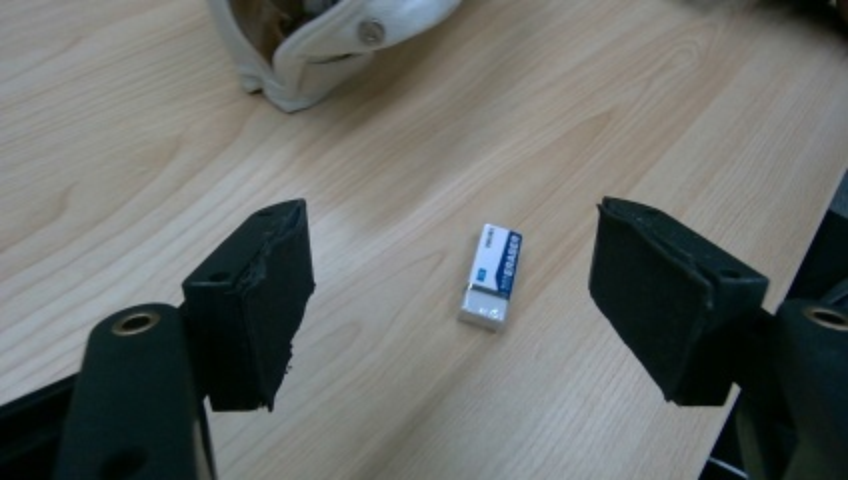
More than 0.04 meters wide: is that true of the white eraser near (487, 295)?
Options: Yes | No
Answer: No
Along the viewing direction, how far away is the white eraser near (487, 295)?
Options: 0.601 meters | 0.261 meters | 0.172 meters | 0.396 meters
Answer: 0.172 meters
